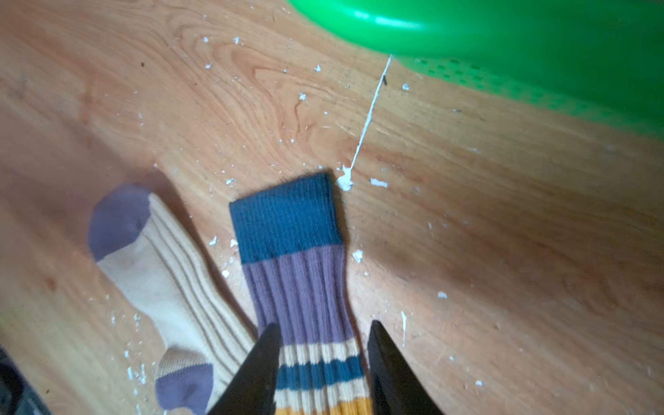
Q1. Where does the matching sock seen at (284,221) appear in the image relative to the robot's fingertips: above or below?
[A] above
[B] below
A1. A

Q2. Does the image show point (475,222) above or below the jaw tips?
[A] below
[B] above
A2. B

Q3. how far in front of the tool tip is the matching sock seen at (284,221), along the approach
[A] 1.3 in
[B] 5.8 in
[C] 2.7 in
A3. C

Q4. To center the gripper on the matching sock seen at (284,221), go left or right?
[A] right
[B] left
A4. B

